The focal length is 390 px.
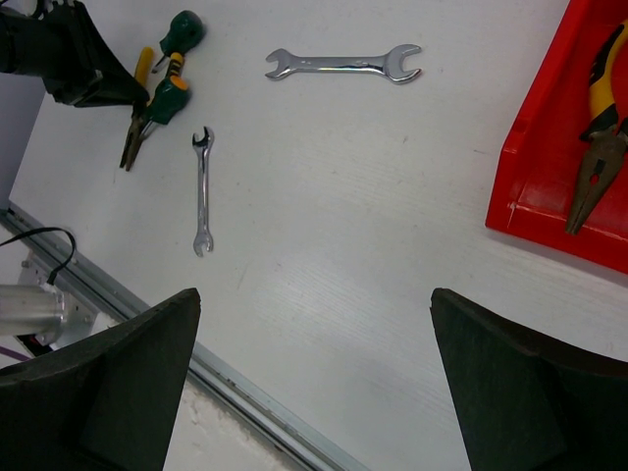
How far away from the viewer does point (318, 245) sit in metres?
0.358

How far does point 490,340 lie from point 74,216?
60.2 cm

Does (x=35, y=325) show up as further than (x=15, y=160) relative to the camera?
No

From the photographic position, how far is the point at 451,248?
303mm

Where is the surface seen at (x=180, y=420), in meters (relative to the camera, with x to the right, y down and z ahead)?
(-0.144, 0.189, 0.398)

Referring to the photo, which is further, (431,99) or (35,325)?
(35,325)

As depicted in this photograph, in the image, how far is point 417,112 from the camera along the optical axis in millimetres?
331

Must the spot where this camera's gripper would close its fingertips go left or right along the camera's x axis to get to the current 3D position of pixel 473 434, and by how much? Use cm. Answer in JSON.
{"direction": "right", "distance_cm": 4.7}

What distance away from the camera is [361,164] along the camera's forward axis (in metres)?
0.349

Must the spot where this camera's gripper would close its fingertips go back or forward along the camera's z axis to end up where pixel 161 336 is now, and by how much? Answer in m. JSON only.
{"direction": "back", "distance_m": 0.036}

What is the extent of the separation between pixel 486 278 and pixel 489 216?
0.180ft

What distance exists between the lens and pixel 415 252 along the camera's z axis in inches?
12.42

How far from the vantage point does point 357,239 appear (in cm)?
34.1

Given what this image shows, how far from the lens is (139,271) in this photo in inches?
18.44

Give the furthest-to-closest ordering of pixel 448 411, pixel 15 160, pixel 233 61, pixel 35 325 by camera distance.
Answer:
pixel 15 160
pixel 35 325
pixel 233 61
pixel 448 411

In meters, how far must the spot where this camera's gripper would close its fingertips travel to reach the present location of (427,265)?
0.184

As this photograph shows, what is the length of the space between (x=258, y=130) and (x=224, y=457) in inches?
12.95

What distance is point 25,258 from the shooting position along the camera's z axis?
58.0cm

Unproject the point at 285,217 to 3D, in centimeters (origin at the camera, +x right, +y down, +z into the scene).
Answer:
(-3.3, -2.0, 38.0)

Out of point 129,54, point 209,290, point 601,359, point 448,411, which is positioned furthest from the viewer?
point 129,54

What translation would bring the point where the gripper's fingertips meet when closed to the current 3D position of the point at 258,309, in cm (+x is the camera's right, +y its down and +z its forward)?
(-5.7, 4.7, 23.1)

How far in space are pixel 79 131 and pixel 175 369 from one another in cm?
58.0

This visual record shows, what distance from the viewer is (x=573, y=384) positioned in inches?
2.62

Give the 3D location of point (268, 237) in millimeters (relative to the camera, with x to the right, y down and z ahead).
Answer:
(-50, 0, 386)

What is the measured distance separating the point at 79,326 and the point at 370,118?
0.441 metres

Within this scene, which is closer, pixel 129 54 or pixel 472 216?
pixel 472 216

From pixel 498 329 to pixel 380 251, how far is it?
231mm
